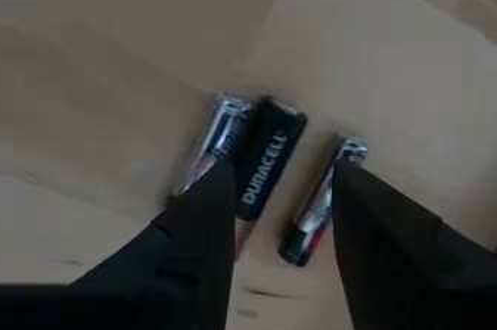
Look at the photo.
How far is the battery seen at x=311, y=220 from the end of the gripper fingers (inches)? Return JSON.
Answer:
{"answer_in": 1.7}
